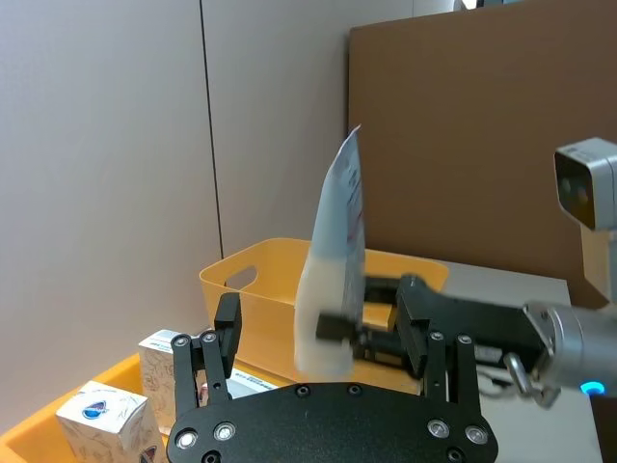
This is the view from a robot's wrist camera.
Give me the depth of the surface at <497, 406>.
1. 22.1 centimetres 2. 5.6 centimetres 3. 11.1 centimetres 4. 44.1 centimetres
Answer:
4.
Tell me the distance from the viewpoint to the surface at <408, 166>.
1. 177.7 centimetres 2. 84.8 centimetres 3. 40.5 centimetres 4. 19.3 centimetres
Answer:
2.
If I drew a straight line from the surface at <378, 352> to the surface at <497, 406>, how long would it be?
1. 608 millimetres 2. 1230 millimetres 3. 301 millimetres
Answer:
3.
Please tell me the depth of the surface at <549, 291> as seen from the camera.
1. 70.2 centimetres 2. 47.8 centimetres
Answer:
1.
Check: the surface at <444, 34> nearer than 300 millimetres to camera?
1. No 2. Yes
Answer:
1.
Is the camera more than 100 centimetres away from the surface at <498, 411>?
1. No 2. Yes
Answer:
1.
